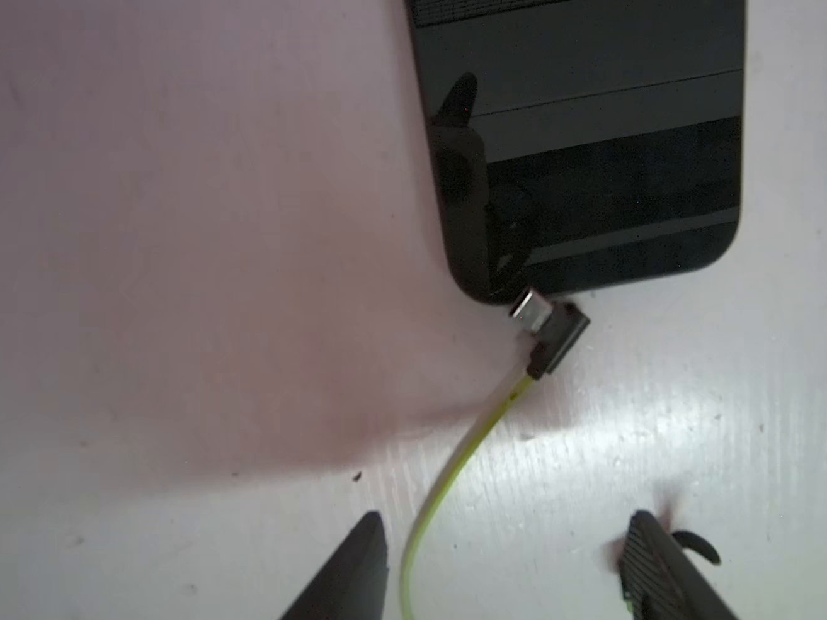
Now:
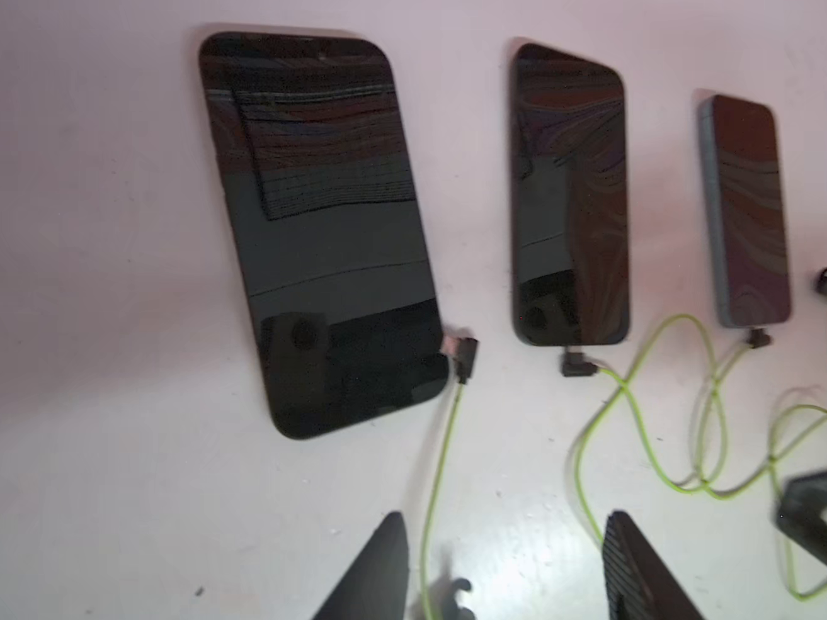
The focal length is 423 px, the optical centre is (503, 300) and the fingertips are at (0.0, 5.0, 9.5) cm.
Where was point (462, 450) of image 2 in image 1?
[714, 353]
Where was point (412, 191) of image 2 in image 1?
out of view
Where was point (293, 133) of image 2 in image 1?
out of view
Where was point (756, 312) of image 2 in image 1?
out of view
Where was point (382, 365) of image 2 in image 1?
[618, 205]
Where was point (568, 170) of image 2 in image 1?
out of view
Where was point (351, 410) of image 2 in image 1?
[570, 271]
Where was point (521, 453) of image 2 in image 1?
[813, 373]
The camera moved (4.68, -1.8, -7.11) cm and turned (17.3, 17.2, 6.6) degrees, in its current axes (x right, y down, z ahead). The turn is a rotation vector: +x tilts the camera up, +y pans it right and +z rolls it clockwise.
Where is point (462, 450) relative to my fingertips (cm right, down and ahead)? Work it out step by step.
Match in image 1: (714, 353)
Lens distortion: small
Without the rotation = (714, 353) rotated by (-17.3, -17.2, -6.6) degrees = (593, 462)
Shift in x = 593 - 462 = 131 px
Pixels from centre = 593 - 503 = 90 px
Depth = (focal length × move right - pixels from centre × move ahead) / shift = (423 × 4.68 - 90 × (-7.11)) / 131 = (1979.64 - (-639.9)) / 131 = 2619.54 / 131 = 20.0 cm
Right of the camera ≈ -2.0 cm
Down from the camera ≈ 6.6 cm
From the fingertips = (right, down, depth) - fingertips = (-2.0, 6.6, 20.0) - (0.0, 5.0, 9.5) = (-2.0, 1.6, 10.5) cm
Is that point where the fingertips would close? no
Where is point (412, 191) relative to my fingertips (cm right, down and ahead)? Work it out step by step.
Match in image 1: out of view, so can't triangulate
Depth ≈ 18.8 cm
Right of the camera ≈ -4.0 cm
Down from the camera ≈ -4.5 cm
From the fingertips = (right, down, depth) - fingertips = (-4.0, -4.5, 18.8) - (0.0, 5.0, 9.5) = (-4.0, -9.5, 9.3) cm
Is that point where the fingertips would close? no
